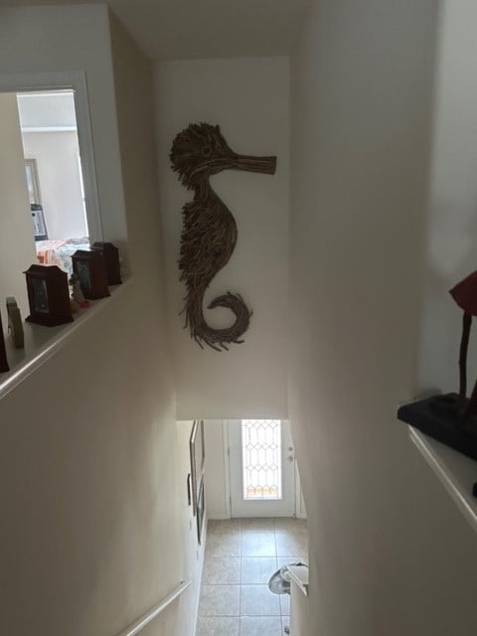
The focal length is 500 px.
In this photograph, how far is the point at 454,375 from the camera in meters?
0.90

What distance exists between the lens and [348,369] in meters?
1.40

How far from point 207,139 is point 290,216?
0.63 meters

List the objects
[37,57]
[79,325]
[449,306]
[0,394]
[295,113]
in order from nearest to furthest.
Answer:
[449,306] → [0,394] → [79,325] → [37,57] → [295,113]

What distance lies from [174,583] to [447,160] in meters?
3.16

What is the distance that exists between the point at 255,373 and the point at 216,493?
288cm

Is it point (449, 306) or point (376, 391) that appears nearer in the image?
point (449, 306)

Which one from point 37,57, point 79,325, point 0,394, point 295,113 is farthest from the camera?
point 295,113

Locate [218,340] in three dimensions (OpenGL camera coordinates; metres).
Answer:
(-0.13, -0.14, -3.18)

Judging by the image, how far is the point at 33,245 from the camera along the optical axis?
3.21m

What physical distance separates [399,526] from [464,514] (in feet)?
1.27

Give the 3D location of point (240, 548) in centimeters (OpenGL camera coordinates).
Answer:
(3, -239, -523)

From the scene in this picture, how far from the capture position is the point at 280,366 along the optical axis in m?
3.25

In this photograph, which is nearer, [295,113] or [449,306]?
[449,306]

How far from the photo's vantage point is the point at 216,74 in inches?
109

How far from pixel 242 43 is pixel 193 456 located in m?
3.21

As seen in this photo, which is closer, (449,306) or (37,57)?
(449,306)

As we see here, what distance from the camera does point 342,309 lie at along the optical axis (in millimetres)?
1463

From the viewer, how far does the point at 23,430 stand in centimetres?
118

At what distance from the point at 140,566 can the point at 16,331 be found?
1.54 metres

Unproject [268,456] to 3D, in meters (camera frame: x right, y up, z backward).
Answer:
(0.34, -1.55, -5.63)

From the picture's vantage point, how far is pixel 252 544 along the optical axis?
17.4 feet

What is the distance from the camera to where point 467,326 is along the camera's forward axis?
771 millimetres
